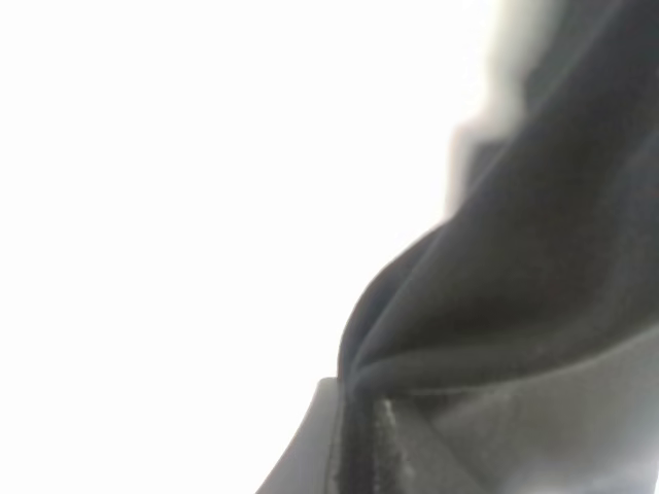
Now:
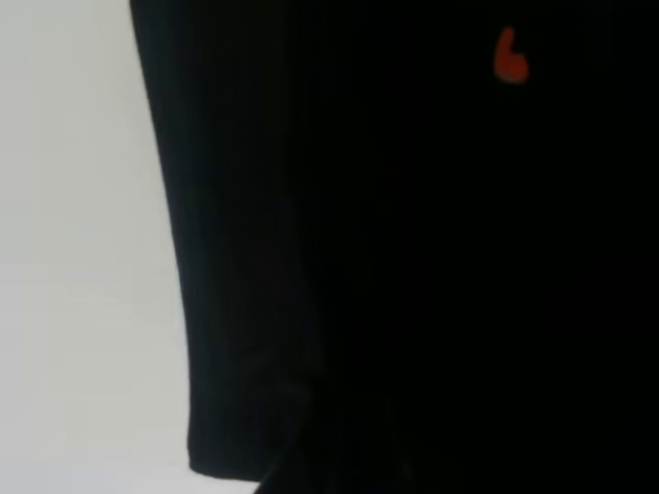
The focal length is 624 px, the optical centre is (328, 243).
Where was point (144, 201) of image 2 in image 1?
out of view
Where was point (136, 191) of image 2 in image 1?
out of view
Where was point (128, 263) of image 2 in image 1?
out of view
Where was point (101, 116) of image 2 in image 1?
out of view
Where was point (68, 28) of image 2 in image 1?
out of view
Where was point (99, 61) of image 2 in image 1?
out of view
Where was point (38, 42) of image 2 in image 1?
out of view
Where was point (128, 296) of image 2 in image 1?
out of view
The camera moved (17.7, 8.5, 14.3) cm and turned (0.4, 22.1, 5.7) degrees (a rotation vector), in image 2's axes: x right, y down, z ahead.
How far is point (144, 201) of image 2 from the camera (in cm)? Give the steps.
Match in image 1: out of view, so can't triangulate
Depth by eye ≈ 16.2 cm
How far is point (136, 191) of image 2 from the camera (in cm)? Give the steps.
Match in image 1: out of view, so can't triangulate
Depth by eye ≈ 16.2 cm
